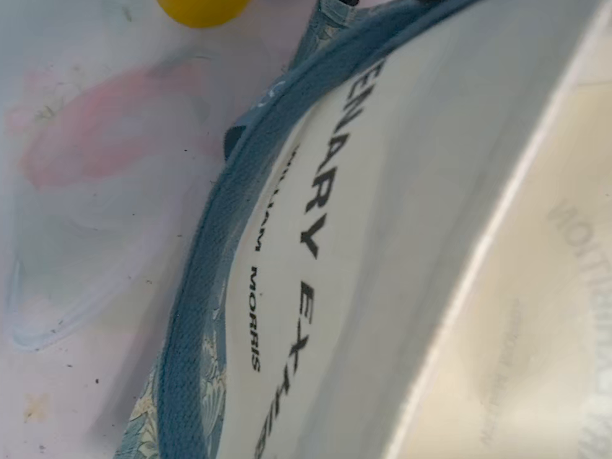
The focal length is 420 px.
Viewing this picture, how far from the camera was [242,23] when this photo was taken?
0.369 m

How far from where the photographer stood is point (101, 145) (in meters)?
0.346

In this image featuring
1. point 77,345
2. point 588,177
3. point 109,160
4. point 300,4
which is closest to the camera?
point 588,177

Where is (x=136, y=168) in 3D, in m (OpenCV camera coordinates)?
(-0.145, -0.047, 0.343)

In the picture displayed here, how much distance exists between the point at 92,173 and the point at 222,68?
0.455 feet

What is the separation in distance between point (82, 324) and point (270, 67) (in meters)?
0.254

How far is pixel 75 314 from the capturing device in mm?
318

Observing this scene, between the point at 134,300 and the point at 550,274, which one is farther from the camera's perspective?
the point at 134,300

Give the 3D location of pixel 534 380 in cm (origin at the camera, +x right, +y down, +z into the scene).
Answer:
(10.9, 6.9, 20.8)

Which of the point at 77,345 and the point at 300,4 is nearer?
the point at 77,345

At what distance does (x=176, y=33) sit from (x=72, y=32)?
9.5 centimetres

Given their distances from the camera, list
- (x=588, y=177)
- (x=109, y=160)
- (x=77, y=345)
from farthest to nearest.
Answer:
(x=109, y=160)
(x=77, y=345)
(x=588, y=177)

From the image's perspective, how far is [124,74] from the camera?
1.177ft

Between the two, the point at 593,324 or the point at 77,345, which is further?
the point at 77,345

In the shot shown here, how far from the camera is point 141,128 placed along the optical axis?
13.75 inches

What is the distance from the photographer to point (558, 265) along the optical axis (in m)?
0.201

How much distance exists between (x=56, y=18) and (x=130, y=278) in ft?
0.775

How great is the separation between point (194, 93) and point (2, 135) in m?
0.174

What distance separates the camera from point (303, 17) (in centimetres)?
37.1

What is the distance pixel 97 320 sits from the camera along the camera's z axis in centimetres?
31.8

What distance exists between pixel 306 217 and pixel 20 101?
0.358 meters

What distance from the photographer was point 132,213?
1.099ft

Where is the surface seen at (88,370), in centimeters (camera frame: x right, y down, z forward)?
(-17.4, 10.5, 31.0)
